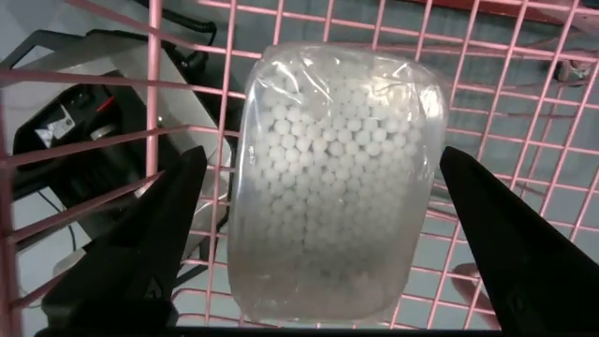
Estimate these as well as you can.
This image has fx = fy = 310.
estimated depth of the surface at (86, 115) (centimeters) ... 67
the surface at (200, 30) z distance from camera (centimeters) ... 66
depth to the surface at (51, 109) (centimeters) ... 67
